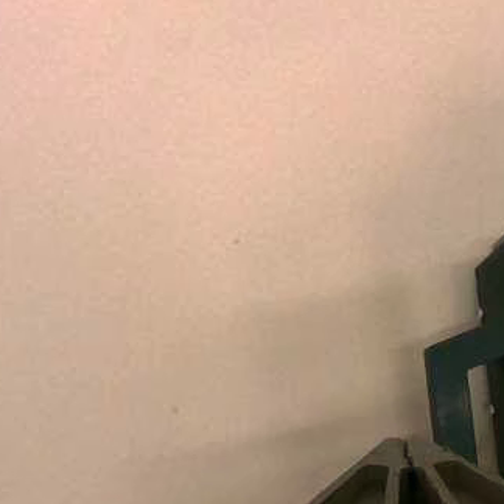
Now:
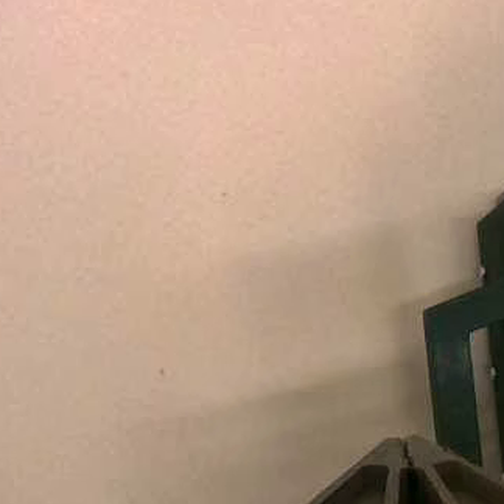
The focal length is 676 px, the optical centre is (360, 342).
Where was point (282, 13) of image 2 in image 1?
[292, 75]
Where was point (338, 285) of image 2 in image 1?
[343, 327]
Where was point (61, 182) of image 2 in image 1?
[83, 231]
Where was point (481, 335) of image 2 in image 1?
[480, 374]
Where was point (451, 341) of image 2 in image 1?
[451, 379]
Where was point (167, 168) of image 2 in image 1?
[183, 218]
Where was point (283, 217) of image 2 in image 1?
[292, 262]
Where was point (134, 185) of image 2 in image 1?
[152, 233]
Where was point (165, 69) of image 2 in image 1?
[183, 126]
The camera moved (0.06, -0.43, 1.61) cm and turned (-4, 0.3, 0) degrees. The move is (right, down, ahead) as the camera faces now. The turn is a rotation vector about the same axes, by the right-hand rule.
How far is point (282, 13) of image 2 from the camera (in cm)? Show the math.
In image 1: (292, 75)
Lens distortion: small
With the camera's turn undone = (292, 75) rotated by (4, -0.3, 0) degrees = (286, 19)
Disparity in y = 19 − 13 = 6 px, too small to triangulate
Depth ≈ 33.7 cm
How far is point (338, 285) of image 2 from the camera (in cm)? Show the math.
In image 1: (343, 327)
Lens distortion: small
With the camera's turn undone = (343, 327) rotated by (4, -0.3, 0) degrees = (339, 280)
Disparity in y = 280 − 285 = -5 px, too small to triangulate
Depth ≈ 34.0 cm
